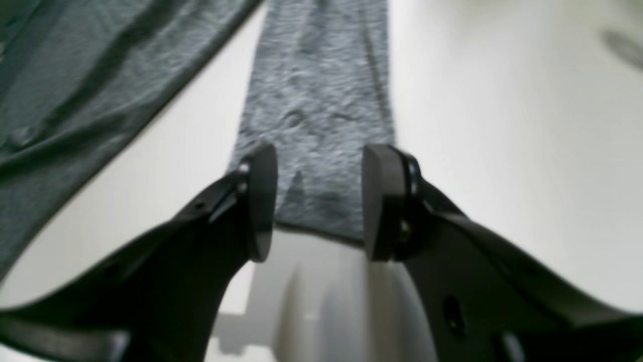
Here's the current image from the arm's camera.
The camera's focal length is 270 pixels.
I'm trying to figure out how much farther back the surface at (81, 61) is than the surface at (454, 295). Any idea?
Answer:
17.8 cm.
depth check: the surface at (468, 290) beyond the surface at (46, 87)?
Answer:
No.
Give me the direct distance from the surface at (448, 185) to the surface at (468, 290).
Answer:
9.1 cm.
